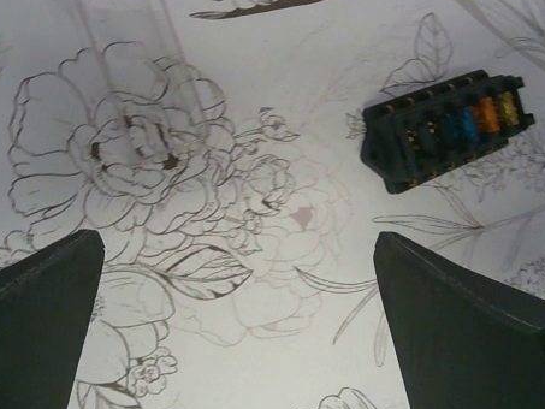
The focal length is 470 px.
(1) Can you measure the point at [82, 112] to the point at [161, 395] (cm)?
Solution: 13.9
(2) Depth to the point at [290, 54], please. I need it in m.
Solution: 0.256
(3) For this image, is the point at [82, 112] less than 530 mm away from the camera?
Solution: yes
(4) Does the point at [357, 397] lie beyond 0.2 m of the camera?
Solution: yes
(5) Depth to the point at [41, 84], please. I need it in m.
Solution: 0.204
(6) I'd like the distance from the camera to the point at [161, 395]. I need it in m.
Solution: 0.226
